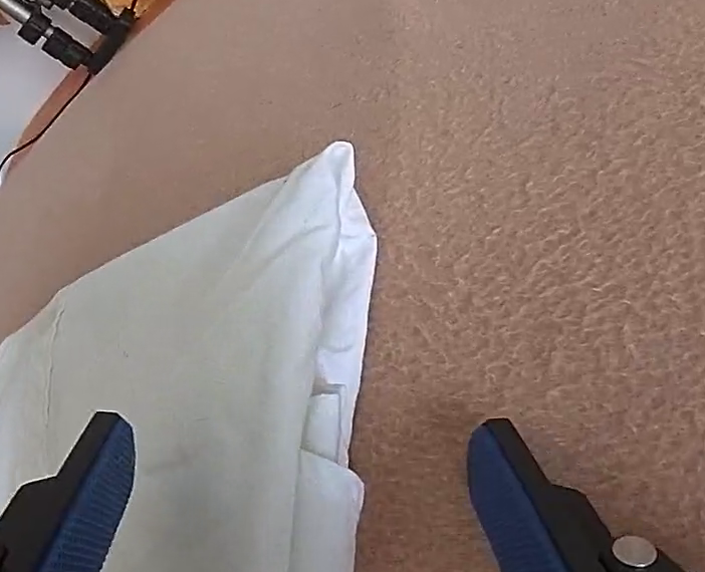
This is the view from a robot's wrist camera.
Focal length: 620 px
estimated depth of the surface at (446, 481) ... 4.8 inches
the surface at (526, 164) camera distance ... 5.5 inches
the surface at (526, 19) vs the surface at (486, 549) closest ... the surface at (486, 549)
the surface at (445, 32) observed depth ... 6.9 inches
Euclidean the surface at (368, 438)–the surface at (680, 1) ... 5.1 inches
the surface at (526, 19) distance from the surface at (445, 32) ... 1.1 inches
the surface at (368, 438) distance from viewpoint ... 5.5 inches
